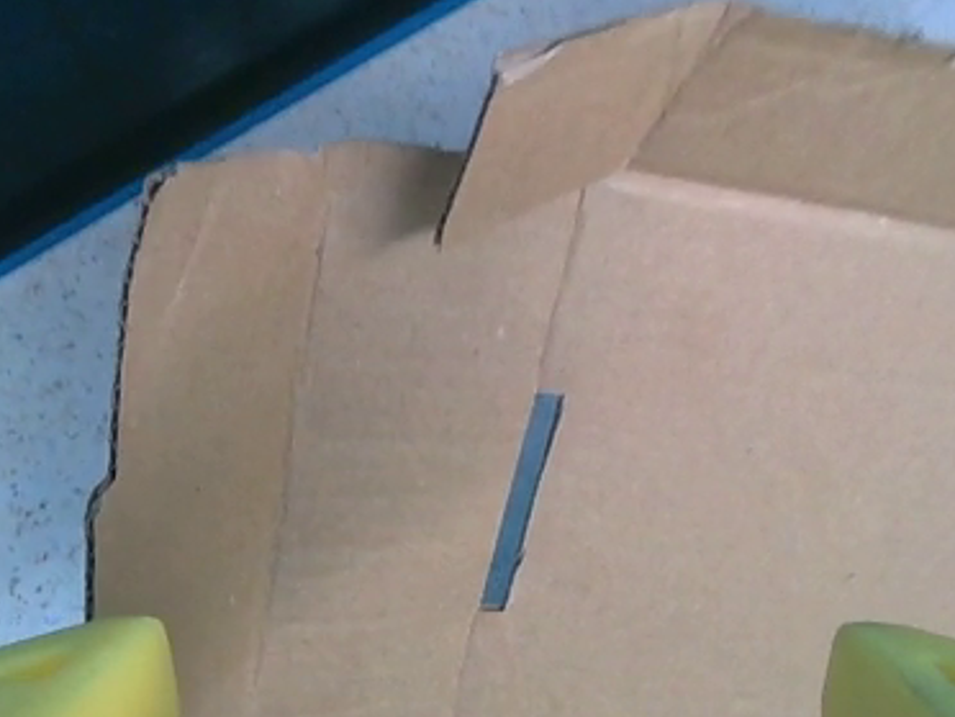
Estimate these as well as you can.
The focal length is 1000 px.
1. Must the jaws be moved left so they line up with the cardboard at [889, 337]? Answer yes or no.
No.
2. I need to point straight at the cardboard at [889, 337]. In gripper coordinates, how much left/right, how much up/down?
Right 9.2 centimetres and down 4.1 centimetres.
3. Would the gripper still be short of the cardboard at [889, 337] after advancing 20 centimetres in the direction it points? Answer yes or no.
No.
